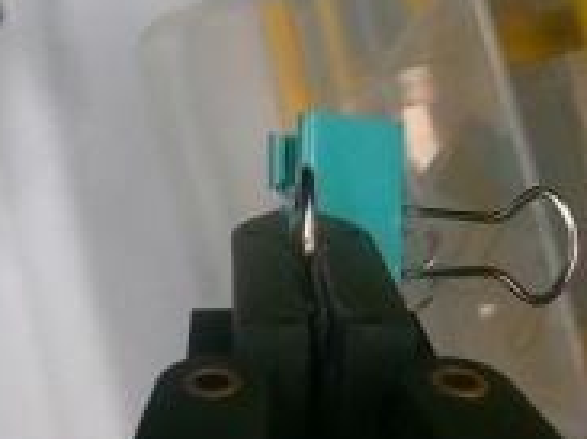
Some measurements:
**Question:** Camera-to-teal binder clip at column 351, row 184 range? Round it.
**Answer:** approx. 5 inches

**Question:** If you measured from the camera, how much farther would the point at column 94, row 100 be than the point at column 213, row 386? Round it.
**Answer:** approx. 14 inches

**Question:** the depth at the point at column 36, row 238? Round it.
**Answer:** approx. 17 inches

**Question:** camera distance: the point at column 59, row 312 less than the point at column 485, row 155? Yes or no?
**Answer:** no

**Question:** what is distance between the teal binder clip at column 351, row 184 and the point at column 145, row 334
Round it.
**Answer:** approx. 13 inches

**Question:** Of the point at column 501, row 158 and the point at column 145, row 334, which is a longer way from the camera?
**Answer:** the point at column 145, row 334

